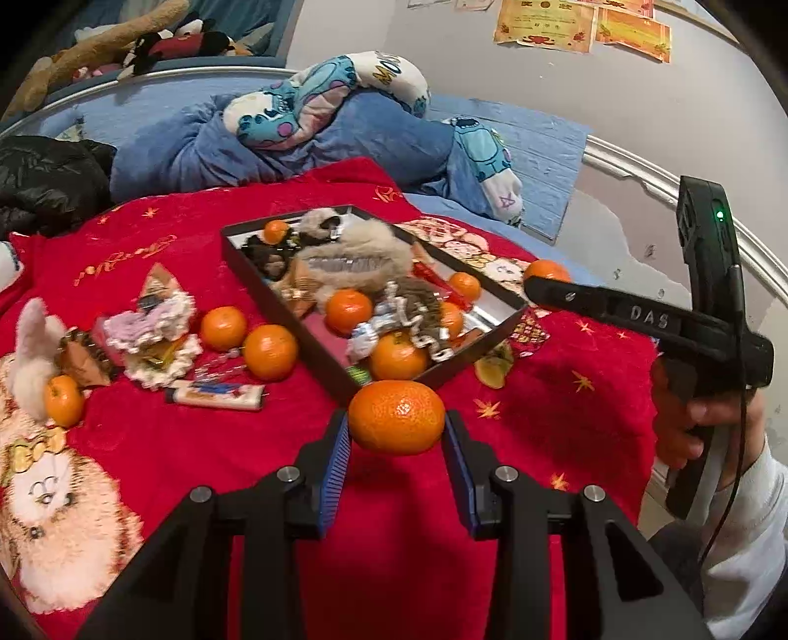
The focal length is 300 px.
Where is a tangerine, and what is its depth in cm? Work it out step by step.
Pixel: (392, 416)
Opposite edges: (347, 417), (444, 417)
Apparent span = 444 − 347 = 97 px
Actual span ≈ 3.6 cm
Distance = focal length × actual span / apparent span = 300 × 3.6 / 97 = 11.1 cm
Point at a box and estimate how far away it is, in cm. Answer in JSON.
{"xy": [496, 312], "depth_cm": 31.9}
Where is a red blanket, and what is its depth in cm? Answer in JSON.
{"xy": [398, 569], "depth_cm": 12.2}
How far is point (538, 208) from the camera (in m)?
0.79
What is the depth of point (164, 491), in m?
0.12
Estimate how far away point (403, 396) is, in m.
0.11
